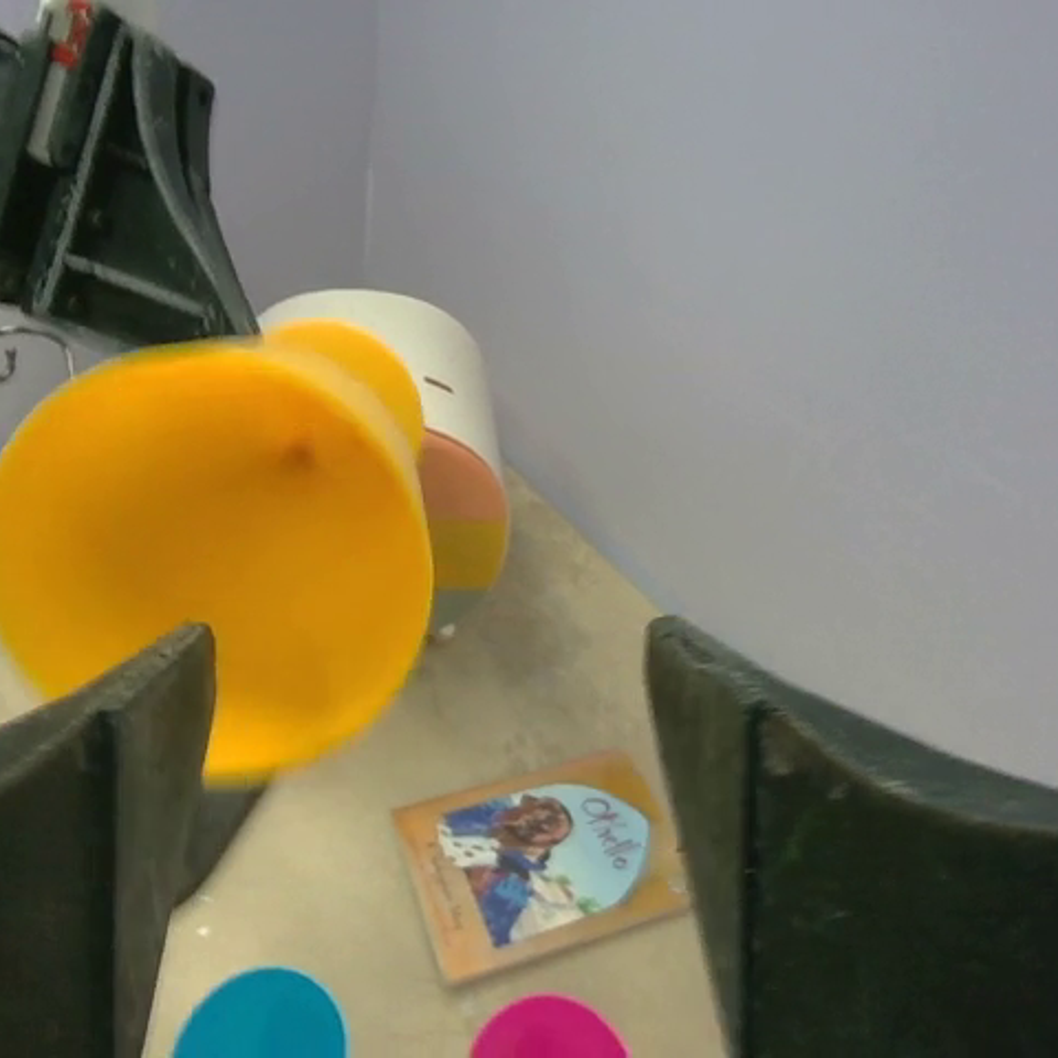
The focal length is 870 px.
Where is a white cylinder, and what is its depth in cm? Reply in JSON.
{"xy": [461, 468], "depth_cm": 59.0}
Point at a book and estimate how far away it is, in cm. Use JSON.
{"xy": [545, 860], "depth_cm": 63.0}
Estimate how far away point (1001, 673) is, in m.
0.572
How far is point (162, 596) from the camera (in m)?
0.185
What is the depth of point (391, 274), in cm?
98.0
